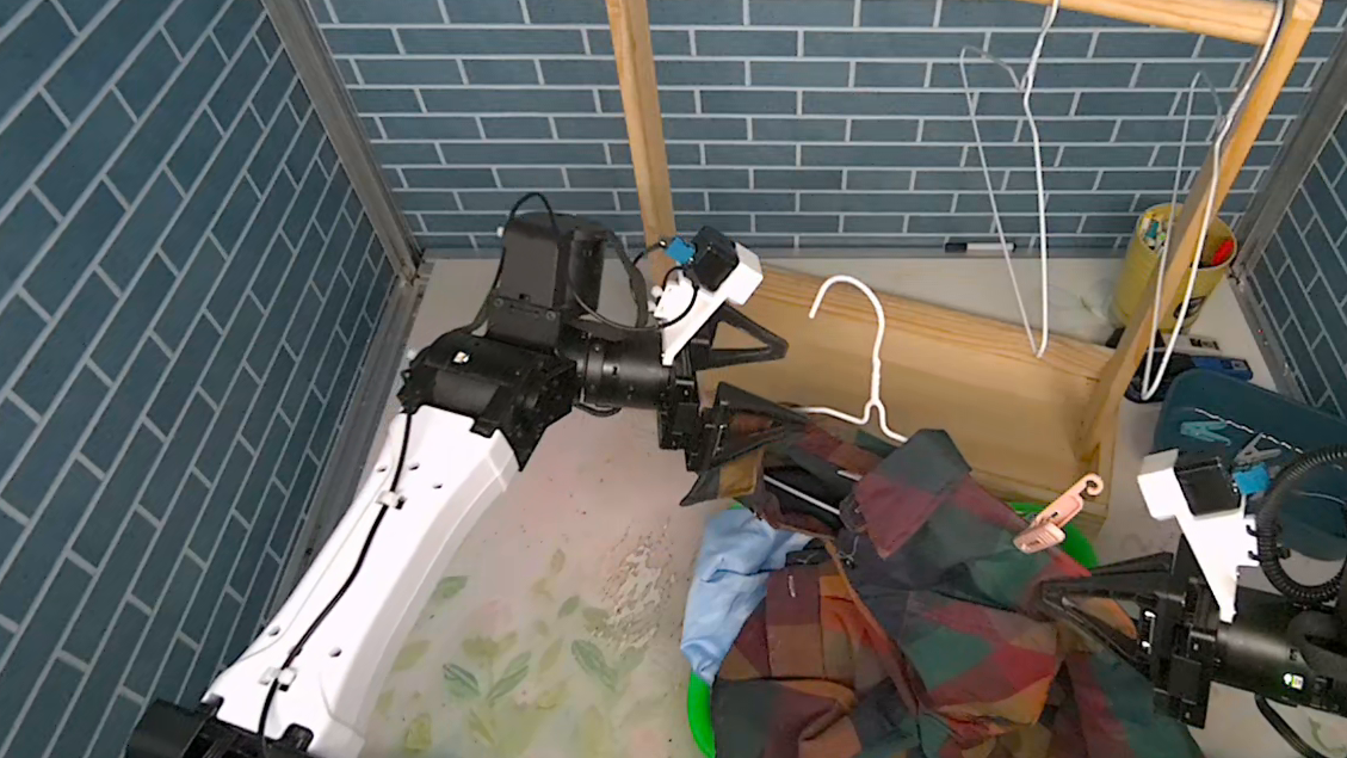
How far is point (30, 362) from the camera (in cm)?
64.8
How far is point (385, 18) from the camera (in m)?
0.99
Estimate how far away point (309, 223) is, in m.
1.03
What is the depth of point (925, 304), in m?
1.14
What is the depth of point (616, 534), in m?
0.96
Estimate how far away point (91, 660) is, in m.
0.70
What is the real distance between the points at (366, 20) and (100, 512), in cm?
57.9
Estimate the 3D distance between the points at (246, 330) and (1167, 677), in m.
0.91
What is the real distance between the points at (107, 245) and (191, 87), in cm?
18.7
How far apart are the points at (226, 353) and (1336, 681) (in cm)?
95.7
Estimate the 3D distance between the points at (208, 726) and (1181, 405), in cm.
96.8
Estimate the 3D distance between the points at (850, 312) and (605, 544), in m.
0.42
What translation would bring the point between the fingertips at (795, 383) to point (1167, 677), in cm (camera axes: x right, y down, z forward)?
20.8, 15.5, -16.3
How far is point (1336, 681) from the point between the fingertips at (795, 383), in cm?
37.3
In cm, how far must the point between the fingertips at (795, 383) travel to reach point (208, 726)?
39.6
